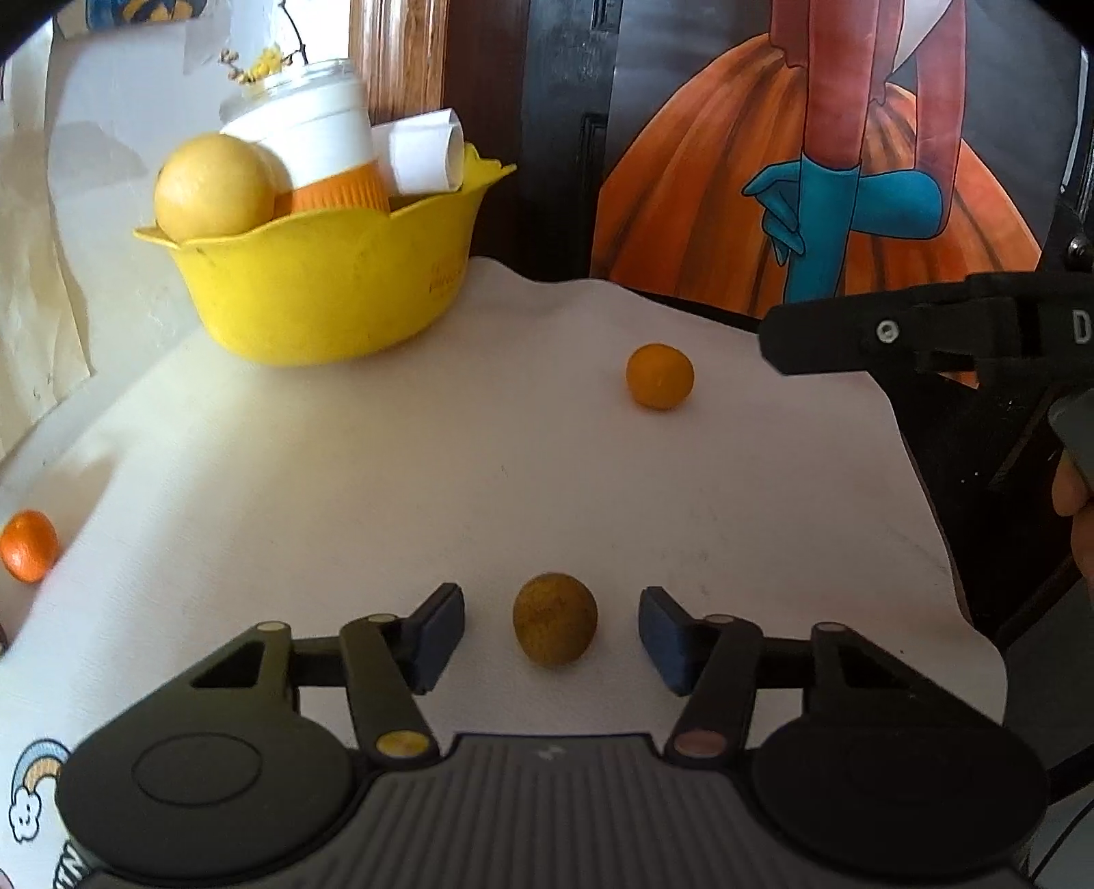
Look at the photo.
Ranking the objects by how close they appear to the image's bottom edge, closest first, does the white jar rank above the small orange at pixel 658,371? No.
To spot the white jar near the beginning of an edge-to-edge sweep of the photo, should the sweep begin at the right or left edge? Left.
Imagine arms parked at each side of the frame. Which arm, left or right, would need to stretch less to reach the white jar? Left.
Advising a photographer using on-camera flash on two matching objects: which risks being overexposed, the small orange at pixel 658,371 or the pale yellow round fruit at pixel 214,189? The pale yellow round fruit.
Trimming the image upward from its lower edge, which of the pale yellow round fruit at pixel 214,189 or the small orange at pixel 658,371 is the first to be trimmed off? The small orange.
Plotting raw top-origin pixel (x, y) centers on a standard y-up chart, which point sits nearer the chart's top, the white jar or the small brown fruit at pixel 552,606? The small brown fruit.
